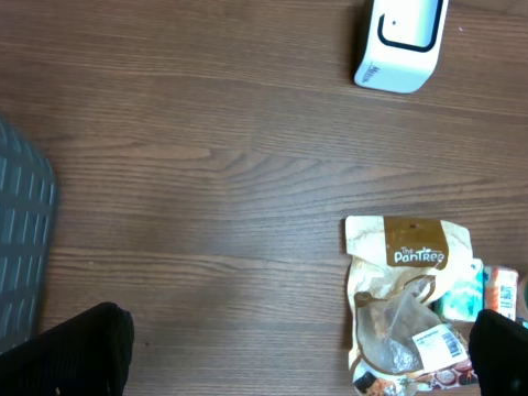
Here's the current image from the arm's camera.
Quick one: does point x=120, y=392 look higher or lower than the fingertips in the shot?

lower

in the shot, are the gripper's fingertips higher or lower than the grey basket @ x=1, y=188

lower

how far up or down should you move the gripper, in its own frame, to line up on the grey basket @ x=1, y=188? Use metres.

down: 0.033 m

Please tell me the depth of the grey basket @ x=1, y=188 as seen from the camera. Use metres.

around 0.255 m

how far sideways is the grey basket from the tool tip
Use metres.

left: 0.213 m

